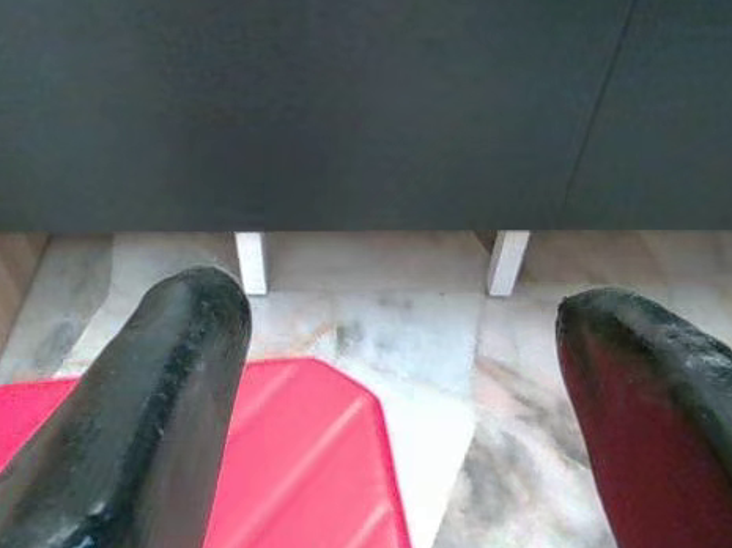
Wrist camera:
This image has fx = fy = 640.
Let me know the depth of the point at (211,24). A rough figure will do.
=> 62 centimeters
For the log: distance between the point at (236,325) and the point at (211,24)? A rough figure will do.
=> 60 centimeters
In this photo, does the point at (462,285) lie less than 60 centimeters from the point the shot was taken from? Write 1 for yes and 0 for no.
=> 0
